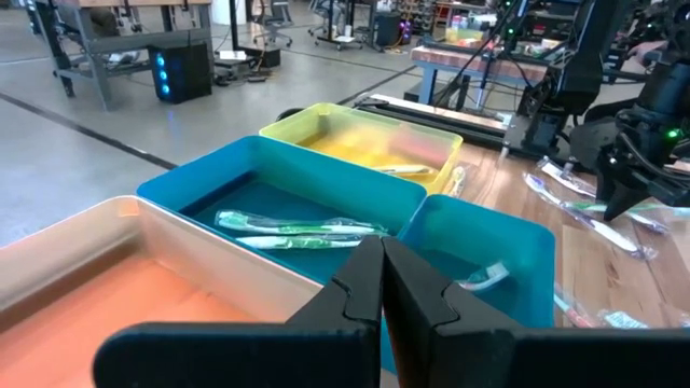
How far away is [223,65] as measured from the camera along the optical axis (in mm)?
3891

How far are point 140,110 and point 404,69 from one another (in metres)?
3.157

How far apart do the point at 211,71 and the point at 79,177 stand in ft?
5.992

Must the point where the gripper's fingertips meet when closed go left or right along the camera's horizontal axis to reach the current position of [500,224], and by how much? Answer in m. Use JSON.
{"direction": "right", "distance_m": 0.147}

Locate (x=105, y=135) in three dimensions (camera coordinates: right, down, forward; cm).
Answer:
(-179.1, -45.6, 256.1)

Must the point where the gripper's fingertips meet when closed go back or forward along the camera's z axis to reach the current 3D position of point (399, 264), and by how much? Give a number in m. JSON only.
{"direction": "back", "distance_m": 0.026}

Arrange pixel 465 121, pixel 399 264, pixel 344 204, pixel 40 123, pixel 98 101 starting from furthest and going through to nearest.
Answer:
pixel 98 101 > pixel 40 123 > pixel 465 121 > pixel 344 204 > pixel 399 264

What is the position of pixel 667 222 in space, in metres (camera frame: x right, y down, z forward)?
(0.454, 0.036, 0.490)

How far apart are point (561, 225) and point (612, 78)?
138.4cm

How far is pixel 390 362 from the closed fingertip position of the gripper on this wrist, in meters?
0.191

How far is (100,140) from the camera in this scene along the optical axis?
2501mm

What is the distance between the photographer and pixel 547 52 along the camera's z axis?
1.616m

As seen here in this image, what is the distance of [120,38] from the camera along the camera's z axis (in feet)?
9.715

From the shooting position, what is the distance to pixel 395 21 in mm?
5422

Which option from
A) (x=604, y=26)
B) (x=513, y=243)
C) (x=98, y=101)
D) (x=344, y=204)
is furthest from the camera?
(x=98, y=101)

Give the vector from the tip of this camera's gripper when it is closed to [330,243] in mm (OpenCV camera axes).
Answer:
(-29, 32, 282)

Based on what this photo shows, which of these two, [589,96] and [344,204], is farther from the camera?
[589,96]

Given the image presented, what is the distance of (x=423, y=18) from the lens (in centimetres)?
570.5

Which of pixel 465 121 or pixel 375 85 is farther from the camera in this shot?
pixel 375 85

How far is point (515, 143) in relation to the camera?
2.140 feet

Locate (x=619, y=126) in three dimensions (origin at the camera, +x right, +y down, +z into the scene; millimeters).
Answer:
(326, -84, 414)

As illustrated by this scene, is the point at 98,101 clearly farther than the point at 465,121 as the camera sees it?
Yes

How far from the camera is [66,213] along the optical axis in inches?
69.51

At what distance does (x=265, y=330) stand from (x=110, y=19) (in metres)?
4.011

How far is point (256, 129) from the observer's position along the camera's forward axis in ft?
9.313

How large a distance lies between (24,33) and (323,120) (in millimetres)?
6217

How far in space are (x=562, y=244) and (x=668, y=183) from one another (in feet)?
0.410
